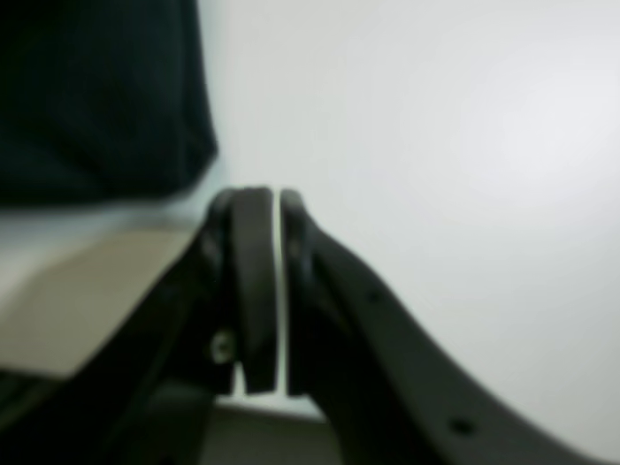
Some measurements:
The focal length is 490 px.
| the surface at (18, 157) distance from lens | 13.0 centimeters |
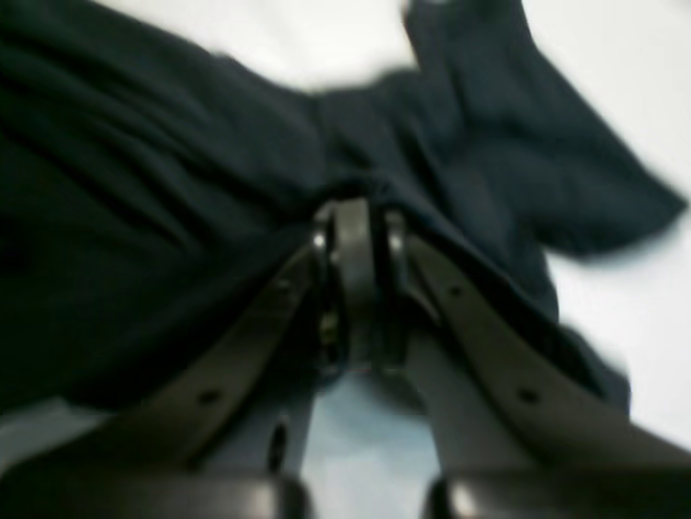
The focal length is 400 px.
| the surface at (60, 84) distance from lens | 26.6 centimeters |
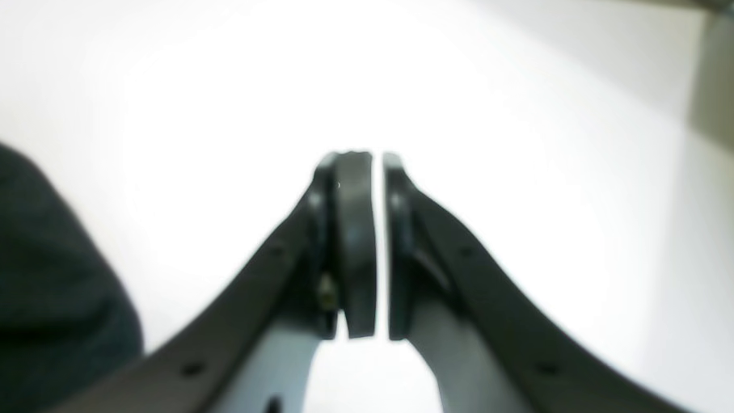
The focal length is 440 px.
| the surface at (519, 101) distance from lens | 29.7 centimeters |
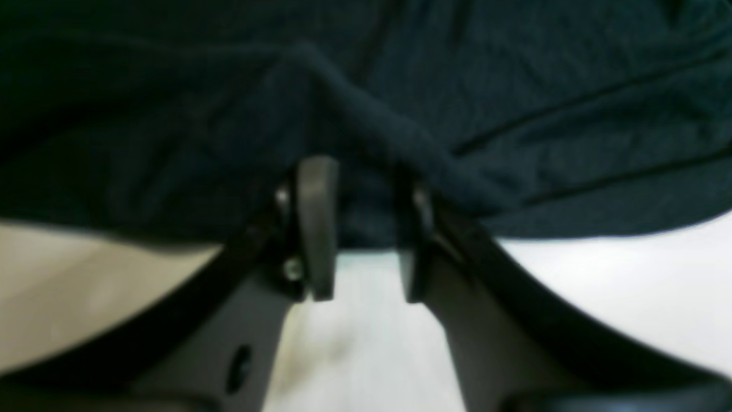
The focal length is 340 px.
| the surface at (541, 145) distance from lens | 14.7 centimeters |
